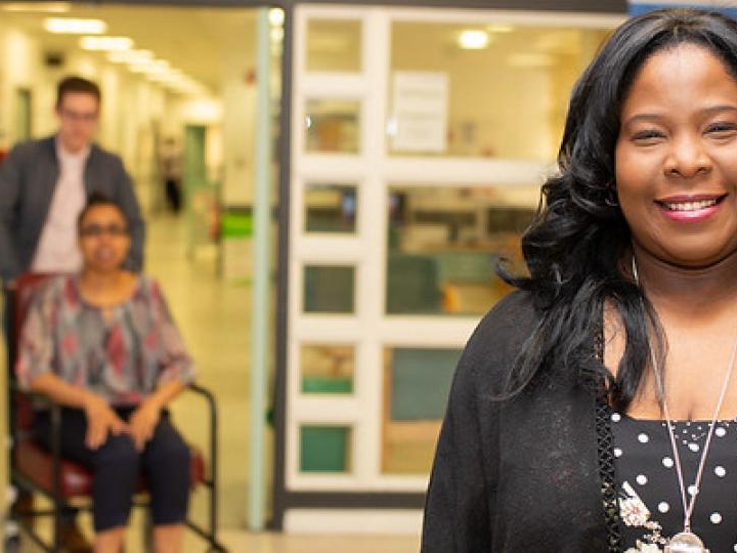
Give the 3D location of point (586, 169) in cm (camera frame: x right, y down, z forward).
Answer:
(24, -12, 157)

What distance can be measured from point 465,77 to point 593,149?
3.58 metres

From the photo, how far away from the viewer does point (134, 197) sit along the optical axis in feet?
17.5

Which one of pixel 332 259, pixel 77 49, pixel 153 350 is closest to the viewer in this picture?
pixel 153 350

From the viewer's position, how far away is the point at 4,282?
4.95m

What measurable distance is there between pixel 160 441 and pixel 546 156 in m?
1.79

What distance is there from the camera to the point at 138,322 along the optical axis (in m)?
4.38

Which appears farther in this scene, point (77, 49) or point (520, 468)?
point (77, 49)

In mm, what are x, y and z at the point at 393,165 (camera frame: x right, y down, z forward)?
(90, -398, 5109)

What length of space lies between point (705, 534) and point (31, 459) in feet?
10.4

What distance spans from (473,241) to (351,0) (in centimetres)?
96

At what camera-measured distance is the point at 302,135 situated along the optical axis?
5.08 metres

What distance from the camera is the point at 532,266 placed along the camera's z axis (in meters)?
1.64

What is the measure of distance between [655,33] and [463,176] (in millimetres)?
3617

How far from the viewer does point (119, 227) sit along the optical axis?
4349 millimetres

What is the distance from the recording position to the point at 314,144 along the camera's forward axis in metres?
5.11

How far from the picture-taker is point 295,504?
206 inches

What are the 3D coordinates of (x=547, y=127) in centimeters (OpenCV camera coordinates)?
(63, -53, 506)

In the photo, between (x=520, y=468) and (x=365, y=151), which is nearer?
(x=520, y=468)

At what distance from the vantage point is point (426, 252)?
5.17 m

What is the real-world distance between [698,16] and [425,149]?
3.61 meters

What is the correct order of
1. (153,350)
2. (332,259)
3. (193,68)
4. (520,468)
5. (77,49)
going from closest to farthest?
1. (520,468)
2. (153,350)
3. (332,259)
4. (77,49)
5. (193,68)

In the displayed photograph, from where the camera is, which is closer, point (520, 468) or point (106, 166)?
point (520, 468)
